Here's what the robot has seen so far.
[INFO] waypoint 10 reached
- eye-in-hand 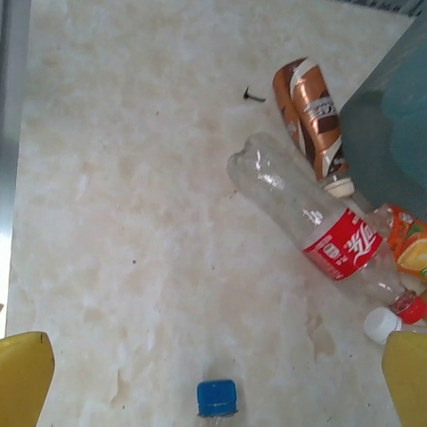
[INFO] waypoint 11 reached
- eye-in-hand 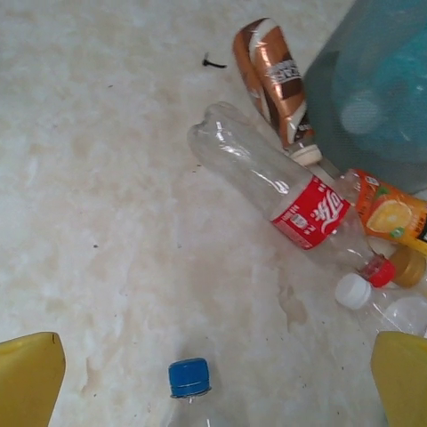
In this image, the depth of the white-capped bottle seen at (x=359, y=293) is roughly 12.6 in.
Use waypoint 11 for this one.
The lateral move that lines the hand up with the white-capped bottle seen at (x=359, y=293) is 5.2 in to the right.
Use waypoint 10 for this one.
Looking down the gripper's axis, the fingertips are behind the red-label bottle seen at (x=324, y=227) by 8.7 in.
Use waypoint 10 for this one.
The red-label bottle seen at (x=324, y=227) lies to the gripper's right.
